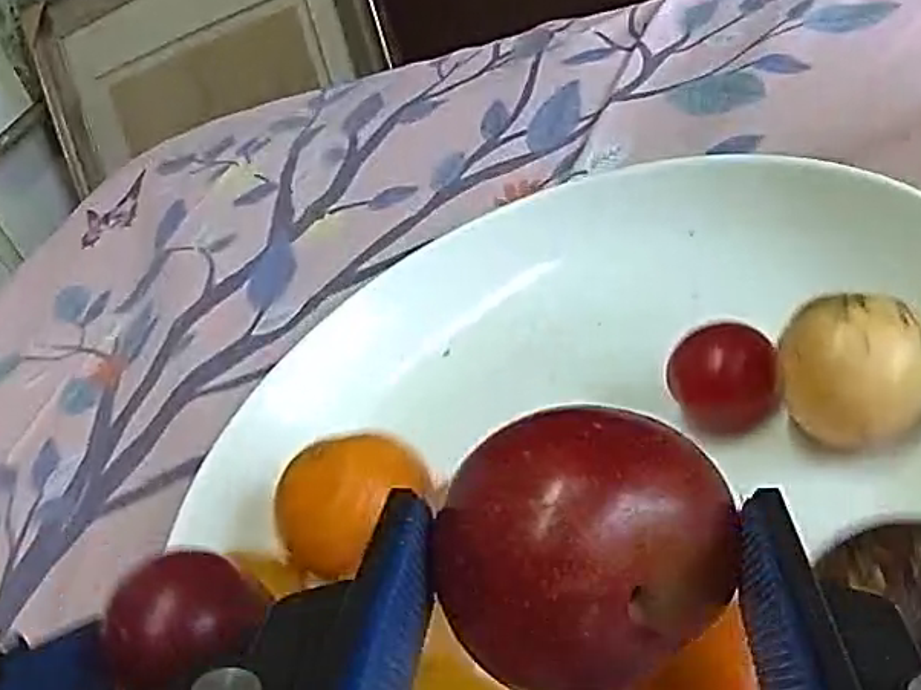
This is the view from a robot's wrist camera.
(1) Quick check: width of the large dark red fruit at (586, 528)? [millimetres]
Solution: Approximately 40mm
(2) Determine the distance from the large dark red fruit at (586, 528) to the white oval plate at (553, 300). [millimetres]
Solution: Approximately 218mm
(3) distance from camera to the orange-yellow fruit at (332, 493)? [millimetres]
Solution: Approximately 240mm
